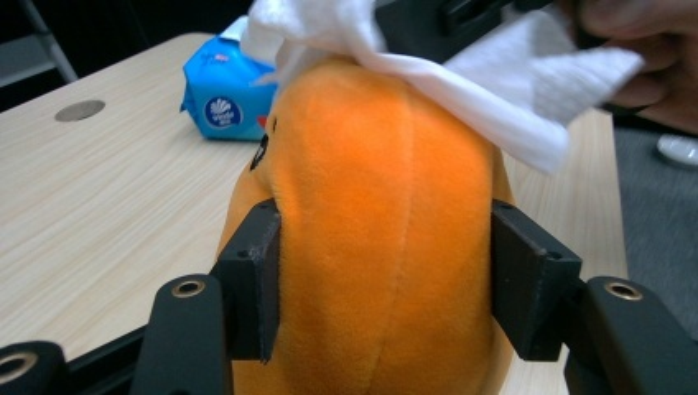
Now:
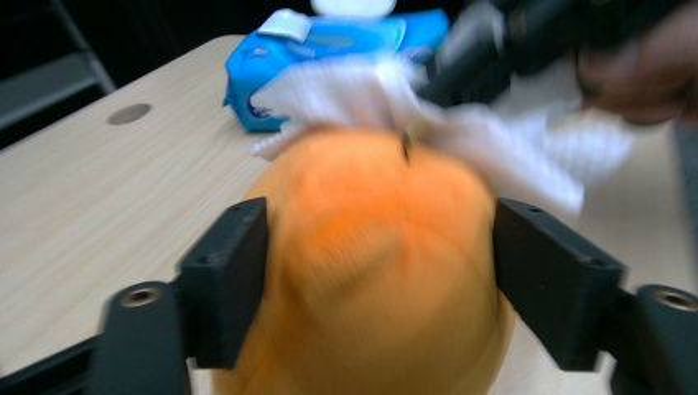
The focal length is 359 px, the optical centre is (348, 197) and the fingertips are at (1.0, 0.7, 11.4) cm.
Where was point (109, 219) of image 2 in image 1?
[45, 227]
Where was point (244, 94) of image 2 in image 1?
[203, 101]
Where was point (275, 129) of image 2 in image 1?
[235, 138]
